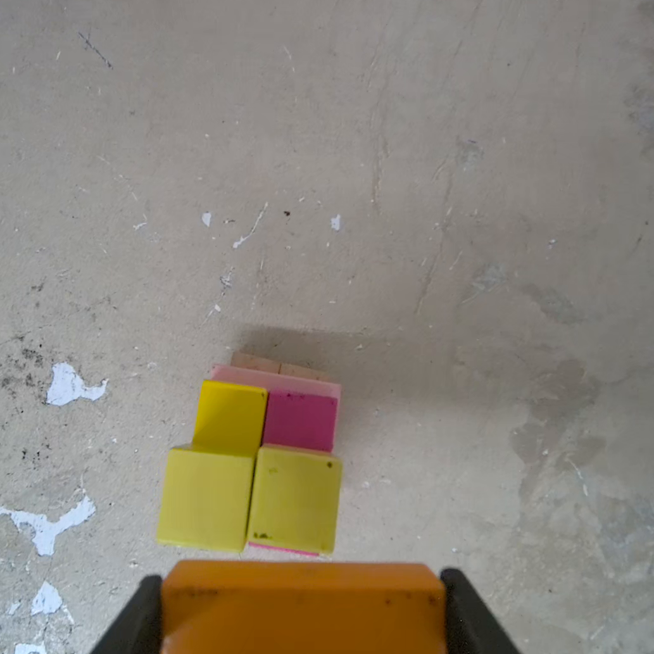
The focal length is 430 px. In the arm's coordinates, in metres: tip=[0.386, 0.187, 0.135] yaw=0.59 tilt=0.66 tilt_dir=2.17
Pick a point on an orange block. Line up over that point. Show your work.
Orange block: at (301, 644)
Where the gripper would land: (288, 602)
Gap right in the picture ≈ 0.003 m
Gap up in the picture ≈ 0.001 m
Picture right, in the arm's axes = (cos(yaw), sin(yaw)) = (cos(0.59), sin(0.59)) = (0.831, 0.556)
Picture up, in the arm's axes = (-sin(yaw), cos(yaw)) = (-0.556, 0.831)
Move = gap right * picture right + gap up * picture up = 0.003 * (0.831, 0.556) + 0.001 * (-0.556, 0.831) = (0.002, 0.002) m
Target = tip + move = (0.386, 0.187) + (0.002, 0.002) = (0.388, 0.189) m
Distance to move = sqrt(0.002^2 + 0.002^2) = 0.003 m
Lined up to begin with (within 0.02 m)? 0.003 < 0.02, so yes
